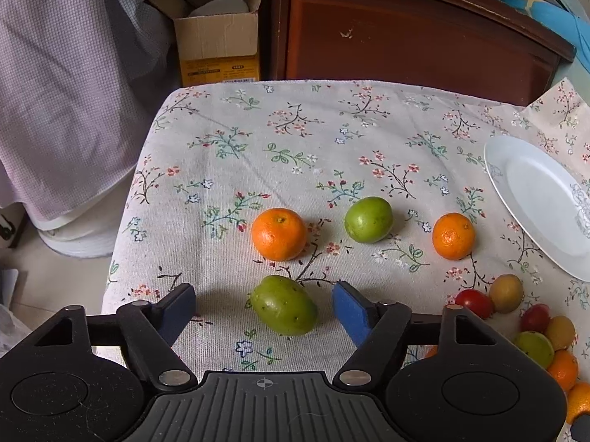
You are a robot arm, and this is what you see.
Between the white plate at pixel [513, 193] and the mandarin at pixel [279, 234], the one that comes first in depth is the mandarin.
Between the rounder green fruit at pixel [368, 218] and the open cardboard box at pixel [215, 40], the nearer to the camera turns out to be the rounder green fruit.
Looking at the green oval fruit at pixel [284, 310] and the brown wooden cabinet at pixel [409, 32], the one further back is the brown wooden cabinet.
